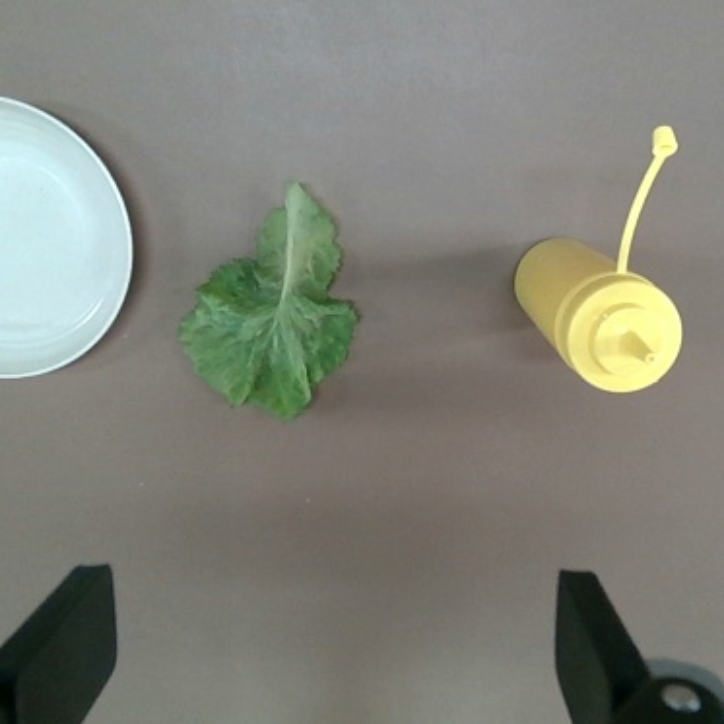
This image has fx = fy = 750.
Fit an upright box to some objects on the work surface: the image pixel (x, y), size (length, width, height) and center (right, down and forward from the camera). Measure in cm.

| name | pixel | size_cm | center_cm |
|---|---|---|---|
| yellow squeeze bottle | [608, 323] | [13.6, 6.4, 17.4] | [15.7, -7.0, 45.3] |
| green lettuce leaf | [263, 330] | [15.2, 11.2, 1.8] | [-5.9, -3.5, 55.2] |

